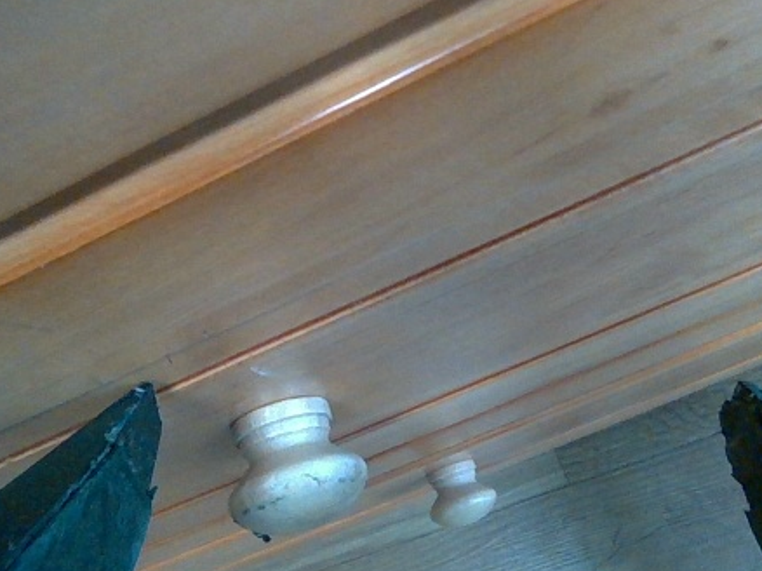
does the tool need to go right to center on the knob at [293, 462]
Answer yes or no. No.
